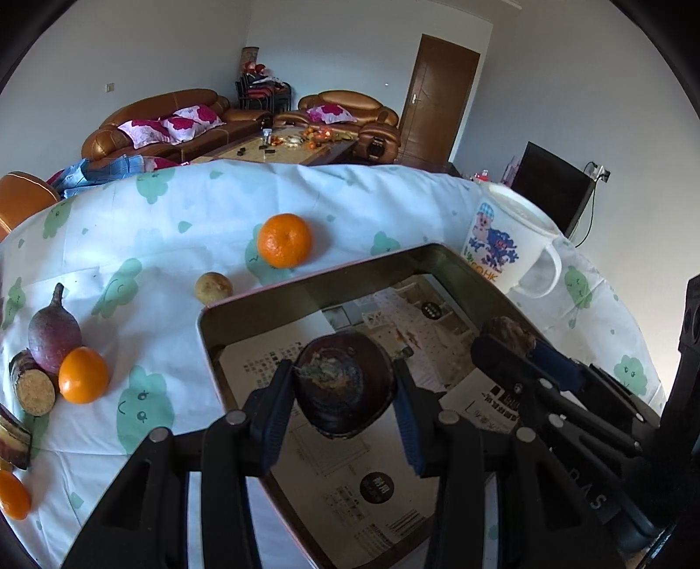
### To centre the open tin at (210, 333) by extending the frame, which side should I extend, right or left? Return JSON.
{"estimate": "left"}

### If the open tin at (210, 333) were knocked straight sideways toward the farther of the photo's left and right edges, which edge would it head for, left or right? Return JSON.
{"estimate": "right"}

